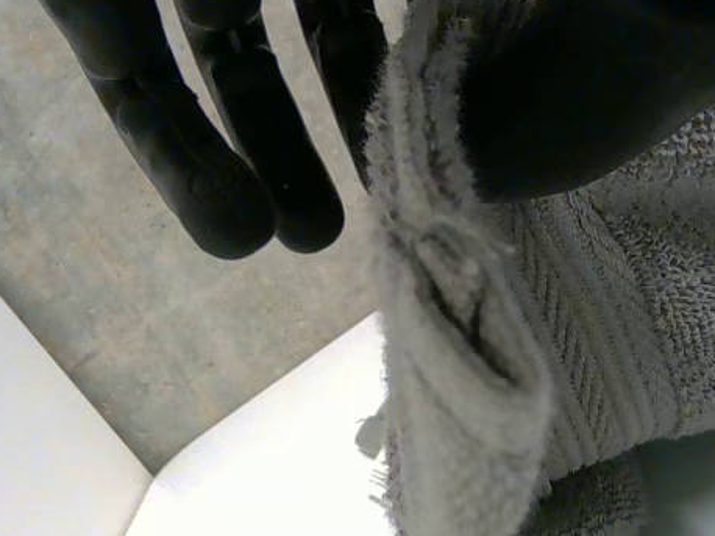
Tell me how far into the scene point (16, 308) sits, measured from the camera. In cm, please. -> 63.9 cm
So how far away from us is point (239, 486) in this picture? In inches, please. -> 19.2 in
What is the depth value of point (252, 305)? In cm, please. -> 66.1 cm
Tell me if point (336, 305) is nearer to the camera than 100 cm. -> yes
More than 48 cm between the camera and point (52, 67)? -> yes
